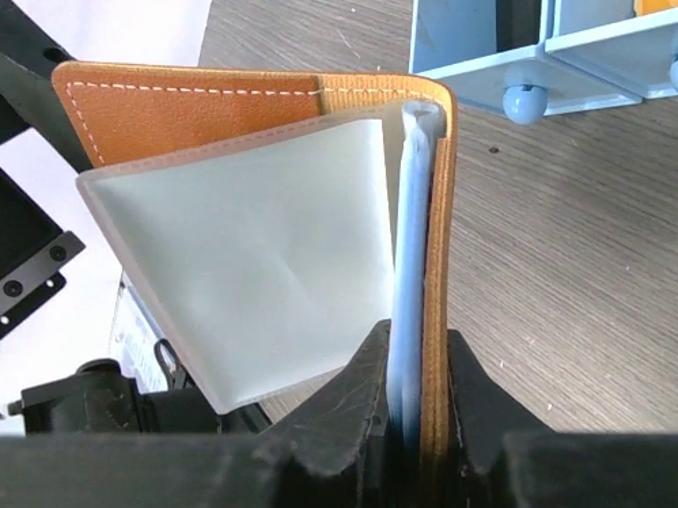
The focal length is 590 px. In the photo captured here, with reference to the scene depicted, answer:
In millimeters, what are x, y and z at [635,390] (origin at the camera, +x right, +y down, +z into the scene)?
(128, 59, 237)

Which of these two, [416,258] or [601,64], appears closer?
[416,258]

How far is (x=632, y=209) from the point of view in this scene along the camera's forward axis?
242 millimetres

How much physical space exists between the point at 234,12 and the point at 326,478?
0.580 metres

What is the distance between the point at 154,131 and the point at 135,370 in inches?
25.19

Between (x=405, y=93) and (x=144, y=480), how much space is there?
0.101 metres

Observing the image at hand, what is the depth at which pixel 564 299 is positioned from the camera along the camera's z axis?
269 mm

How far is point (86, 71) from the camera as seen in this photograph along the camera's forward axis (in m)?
0.132

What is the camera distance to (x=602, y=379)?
0.250 m

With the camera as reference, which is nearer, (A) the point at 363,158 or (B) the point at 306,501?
(B) the point at 306,501

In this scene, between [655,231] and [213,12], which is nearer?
[655,231]

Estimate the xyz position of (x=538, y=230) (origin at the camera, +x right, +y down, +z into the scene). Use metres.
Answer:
(0.100, -0.012, 0.282)

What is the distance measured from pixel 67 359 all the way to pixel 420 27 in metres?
0.690

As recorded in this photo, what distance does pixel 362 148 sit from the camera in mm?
131

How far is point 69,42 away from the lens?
0.624m

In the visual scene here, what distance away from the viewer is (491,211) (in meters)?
0.308

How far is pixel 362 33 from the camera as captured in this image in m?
0.406

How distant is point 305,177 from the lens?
0.446ft

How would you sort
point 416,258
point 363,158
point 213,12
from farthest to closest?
point 213,12 > point 363,158 > point 416,258

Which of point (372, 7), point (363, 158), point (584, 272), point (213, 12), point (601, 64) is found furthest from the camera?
point (213, 12)

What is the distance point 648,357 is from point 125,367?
0.655 m

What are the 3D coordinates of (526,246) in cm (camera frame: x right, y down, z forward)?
(9.5, -0.4, 28.8)

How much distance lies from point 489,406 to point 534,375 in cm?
21.0
